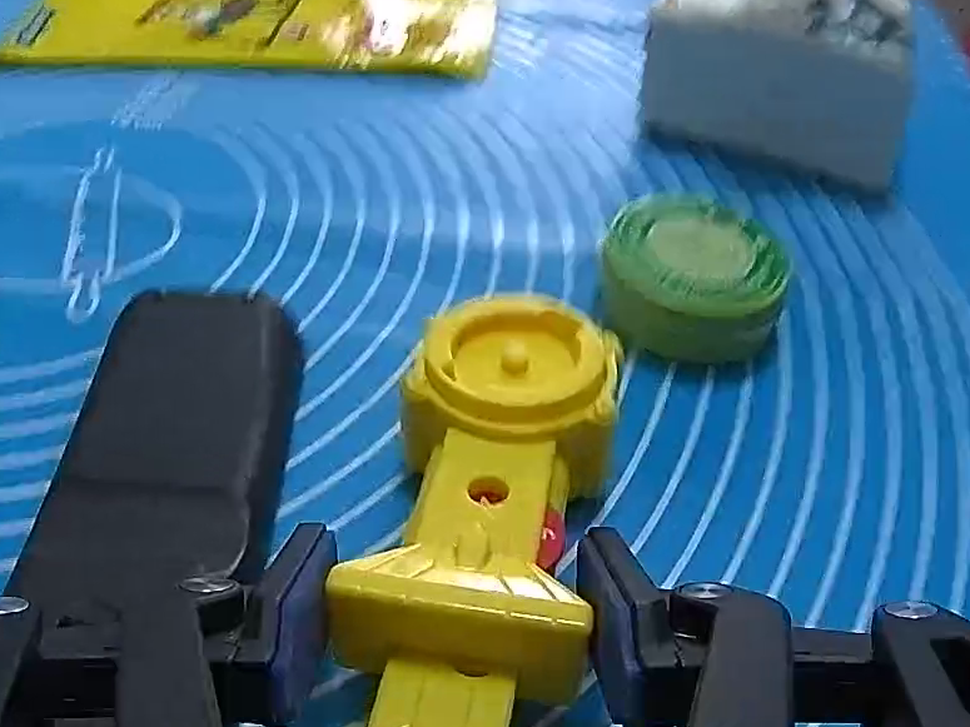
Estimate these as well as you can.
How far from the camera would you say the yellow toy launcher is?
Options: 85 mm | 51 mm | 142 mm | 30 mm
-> 142 mm
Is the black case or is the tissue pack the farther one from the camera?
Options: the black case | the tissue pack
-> the tissue pack
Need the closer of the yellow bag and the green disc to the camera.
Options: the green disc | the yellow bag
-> the green disc
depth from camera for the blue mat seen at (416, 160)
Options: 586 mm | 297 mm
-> 297 mm
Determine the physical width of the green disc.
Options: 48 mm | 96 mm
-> 48 mm
